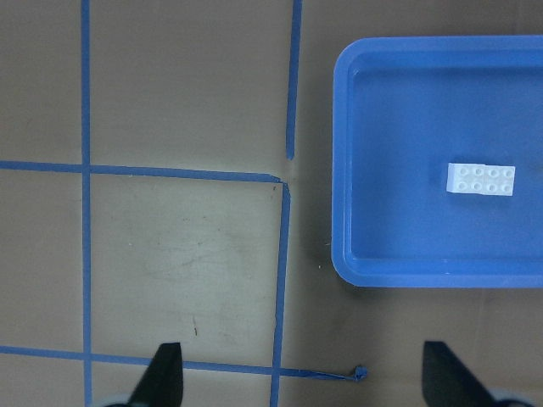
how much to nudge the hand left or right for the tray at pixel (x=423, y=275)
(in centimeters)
15.5 cm right.
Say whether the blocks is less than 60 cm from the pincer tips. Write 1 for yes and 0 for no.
1
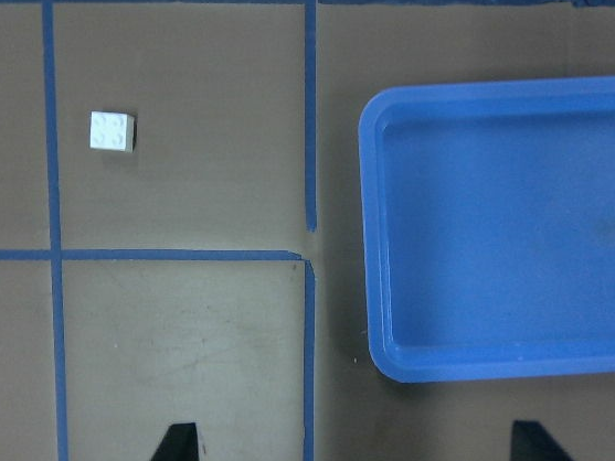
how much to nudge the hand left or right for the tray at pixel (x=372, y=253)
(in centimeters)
3.7 cm right.
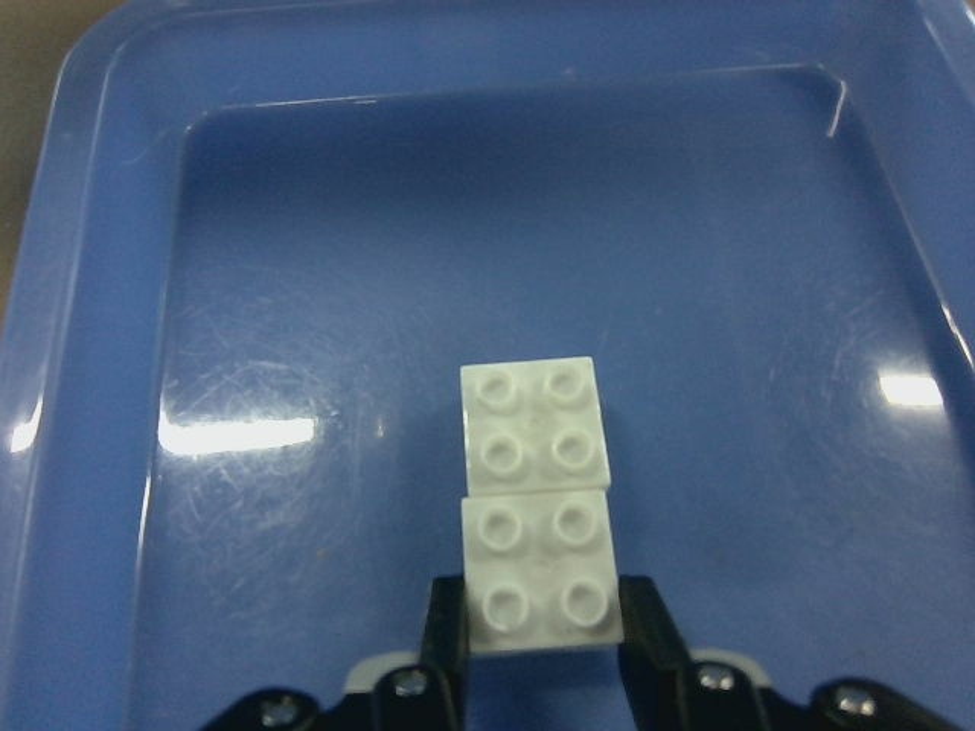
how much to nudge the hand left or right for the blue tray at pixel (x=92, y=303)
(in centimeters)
11.2 cm left.
